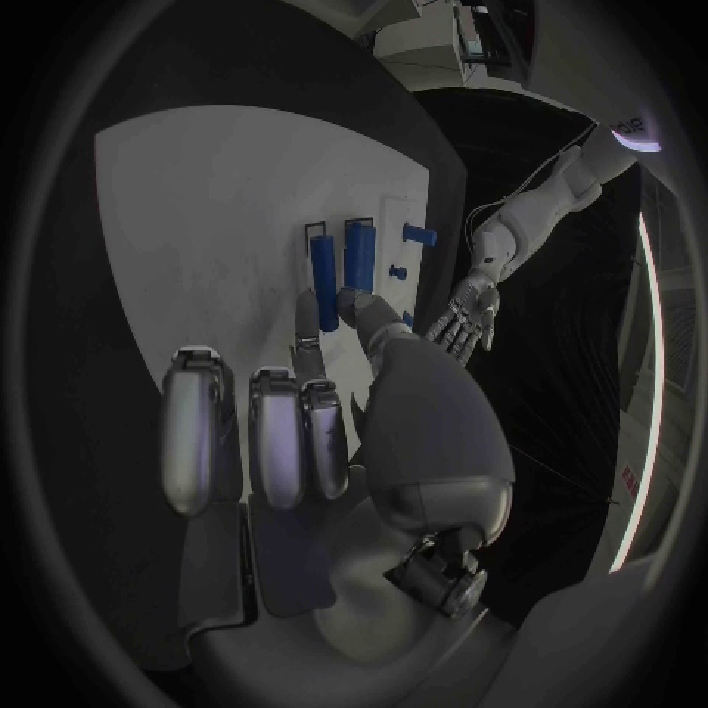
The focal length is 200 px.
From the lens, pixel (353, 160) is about 152 mm away.
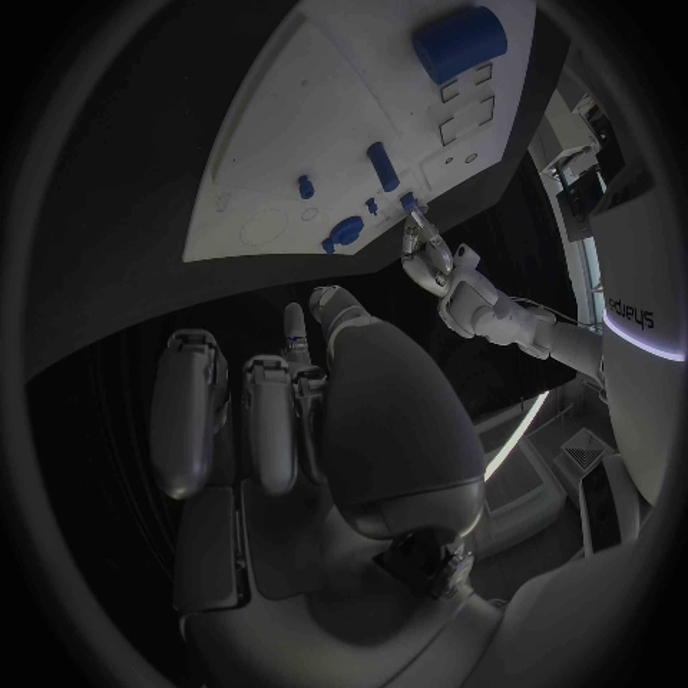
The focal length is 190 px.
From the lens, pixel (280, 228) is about 223 mm away.
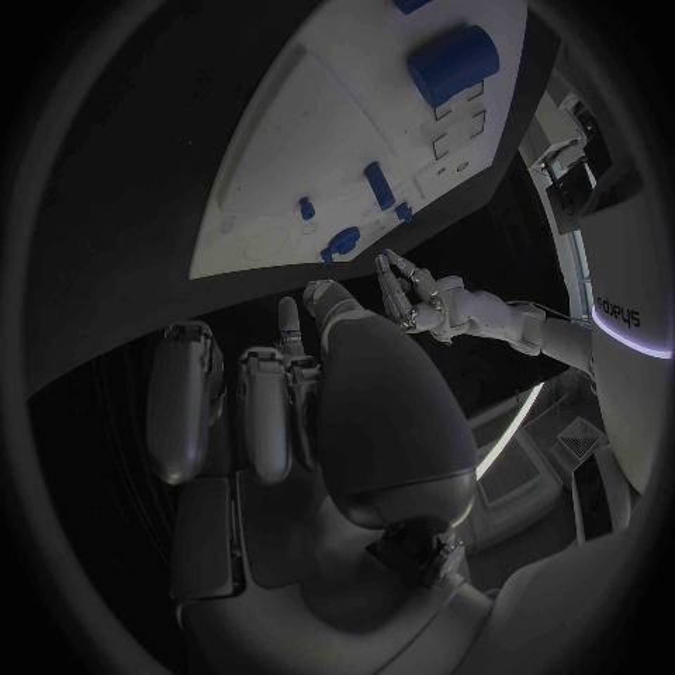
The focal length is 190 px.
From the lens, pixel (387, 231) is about 390 mm away.
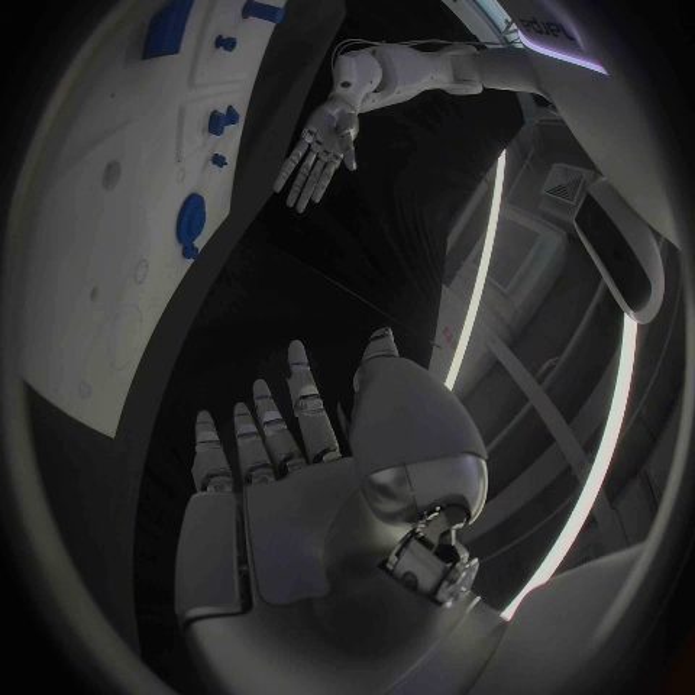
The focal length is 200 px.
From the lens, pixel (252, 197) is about 446 mm away.
